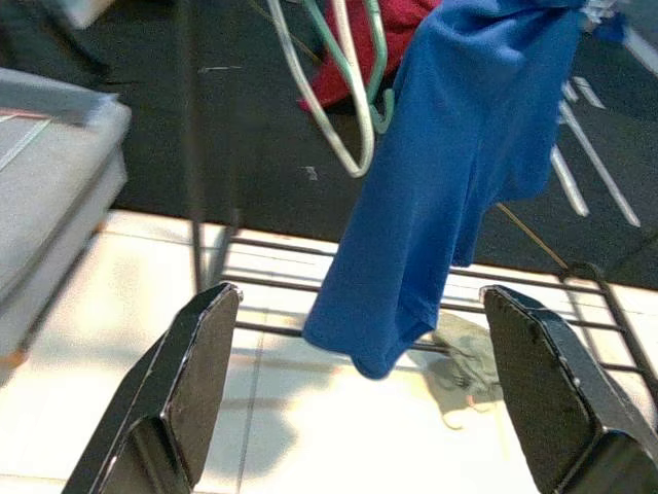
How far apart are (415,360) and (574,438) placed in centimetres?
93.9

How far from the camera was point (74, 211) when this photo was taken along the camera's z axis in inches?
29.49

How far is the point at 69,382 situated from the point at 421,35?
0.834 m

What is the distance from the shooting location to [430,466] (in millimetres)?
829

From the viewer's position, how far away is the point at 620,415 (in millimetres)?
68

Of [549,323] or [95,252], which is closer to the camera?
[549,323]

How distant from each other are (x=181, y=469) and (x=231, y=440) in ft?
2.604

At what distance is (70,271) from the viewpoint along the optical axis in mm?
911

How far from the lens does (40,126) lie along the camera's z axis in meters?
0.739

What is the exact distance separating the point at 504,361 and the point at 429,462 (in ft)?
2.794

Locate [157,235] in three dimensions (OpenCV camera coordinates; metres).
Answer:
(-0.428, -0.026, 1.028)

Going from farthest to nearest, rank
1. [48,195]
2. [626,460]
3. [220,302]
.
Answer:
[48,195]
[220,302]
[626,460]

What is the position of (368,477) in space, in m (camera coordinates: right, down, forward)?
(0.069, 0.441, 0.796)

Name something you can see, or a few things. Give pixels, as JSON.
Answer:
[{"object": "shirt", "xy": [441, 196]}]

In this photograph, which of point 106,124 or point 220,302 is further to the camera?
point 106,124

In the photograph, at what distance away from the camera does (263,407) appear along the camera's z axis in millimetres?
831

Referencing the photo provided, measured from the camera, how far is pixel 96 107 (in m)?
0.808

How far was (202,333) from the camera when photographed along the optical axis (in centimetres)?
8.4
